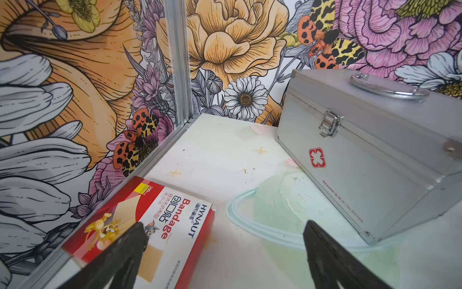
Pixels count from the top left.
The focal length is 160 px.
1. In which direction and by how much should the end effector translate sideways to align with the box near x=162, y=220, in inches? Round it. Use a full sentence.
To line the gripper up with the box near x=162, y=220, it needs to move 3 inches to the left.
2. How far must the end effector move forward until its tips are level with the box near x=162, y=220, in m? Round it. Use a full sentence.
Counting only the direction the gripper points, the box near x=162, y=220 is ahead of the jaw tips by 0.07 meters.
